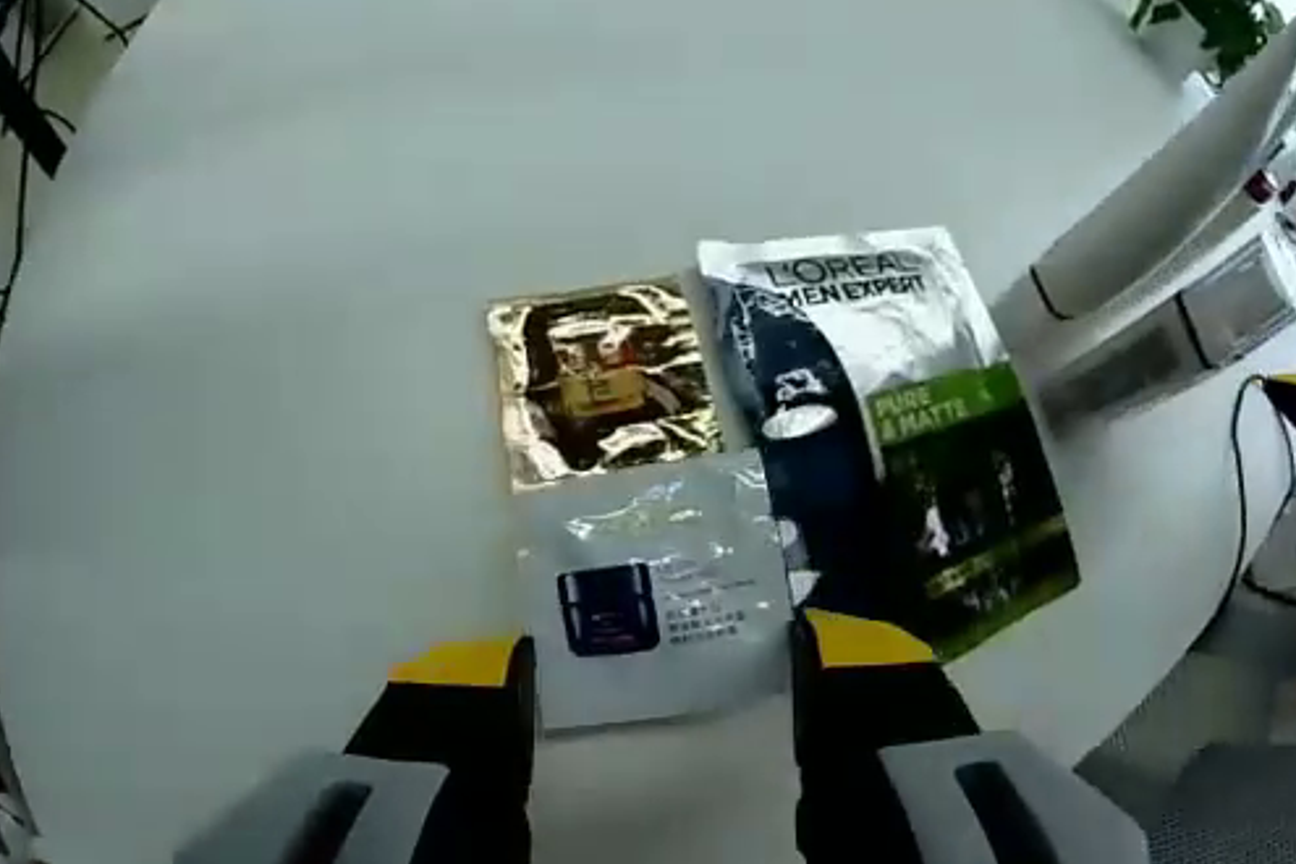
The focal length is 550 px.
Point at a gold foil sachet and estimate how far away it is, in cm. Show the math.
Position in the image: (600, 367)
Endpoints: (502, 397), (703, 362)
Size in the image = √((703 - 502)² + (397 - 362)²) = 204 px
True size ≈ 6.3 cm
Depth = focal length · true size / size in the image = 550 · 6.3 / 204 = 17.0 cm
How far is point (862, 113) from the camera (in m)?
0.240
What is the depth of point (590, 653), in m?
0.137
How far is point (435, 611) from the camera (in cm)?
13.6
